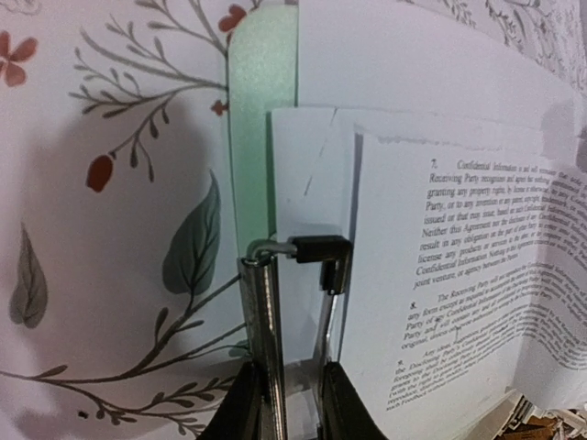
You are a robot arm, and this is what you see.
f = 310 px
The pale green folder lies roughly 4 in from the fingertips.
